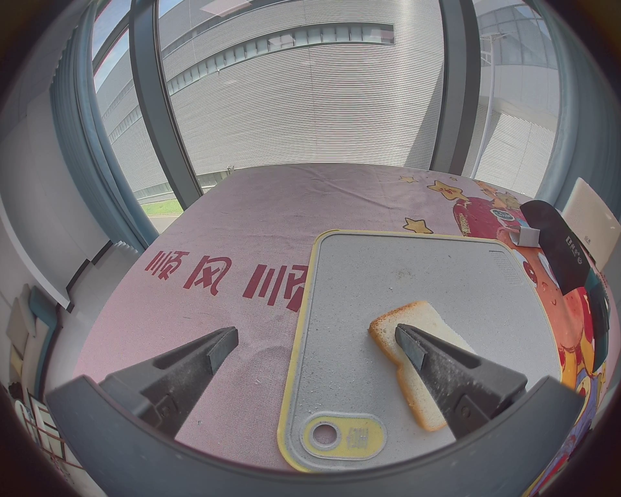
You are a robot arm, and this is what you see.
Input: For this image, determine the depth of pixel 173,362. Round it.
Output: 5cm
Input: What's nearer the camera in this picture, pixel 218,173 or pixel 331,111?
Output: pixel 331,111
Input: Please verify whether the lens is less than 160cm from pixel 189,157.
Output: yep
